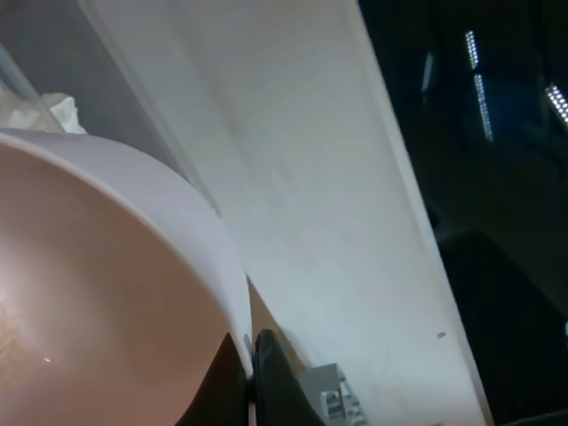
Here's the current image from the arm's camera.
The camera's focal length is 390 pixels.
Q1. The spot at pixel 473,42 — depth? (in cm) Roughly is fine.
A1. 66 centimeters

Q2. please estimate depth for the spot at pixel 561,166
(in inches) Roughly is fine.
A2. 31 inches

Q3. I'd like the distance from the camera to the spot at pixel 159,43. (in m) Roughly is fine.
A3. 0.59 meters

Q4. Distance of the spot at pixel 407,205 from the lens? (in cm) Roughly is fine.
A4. 77 centimeters

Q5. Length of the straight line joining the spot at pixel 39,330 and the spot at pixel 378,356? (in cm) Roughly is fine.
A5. 97 centimeters

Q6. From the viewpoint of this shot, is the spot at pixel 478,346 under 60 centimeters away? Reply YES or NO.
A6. NO

